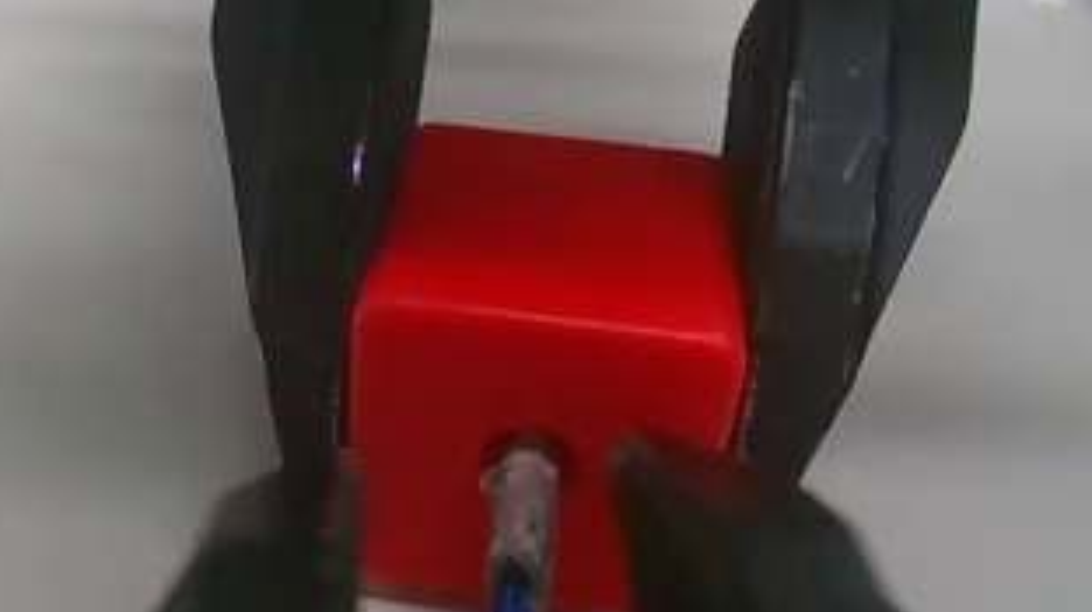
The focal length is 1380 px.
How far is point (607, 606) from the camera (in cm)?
11.4
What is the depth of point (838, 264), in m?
0.103
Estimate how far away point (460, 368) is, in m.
0.105
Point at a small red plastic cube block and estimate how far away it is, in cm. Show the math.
Position in the image: (551, 292)
Edges: (352, 352), (738, 396)
Apparent span = sqrt((738 - 352)^2 + (396 - 352)^2) = 388 px
Physical span ≈ 2.9 cm
Distance from the camera = focal length * physical span / apparent span = 1380 * 2.9 / 388 = 10.3 cm
